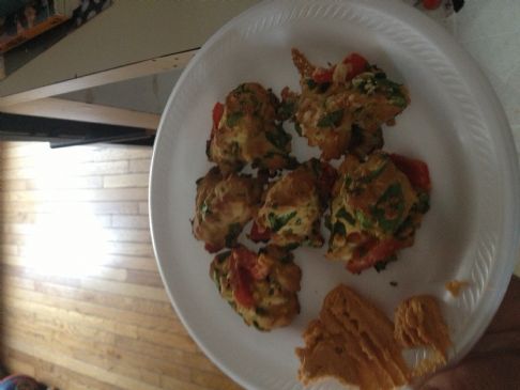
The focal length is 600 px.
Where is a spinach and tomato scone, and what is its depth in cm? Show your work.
Position in the image: (342, 105)
Edges: (283, 100), (403, 109)
Apparent span = sqrt((403 - 283)^2 + (109 - 100)^2) = 120 px
Actual span ≈ 7.2 cm
Depth = focal length * actual span / apparent span = 600 * 7.2 / 120 = 36.0 cm
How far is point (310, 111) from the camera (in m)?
0.36
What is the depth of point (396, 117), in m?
0.35
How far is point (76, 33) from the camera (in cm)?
38.3
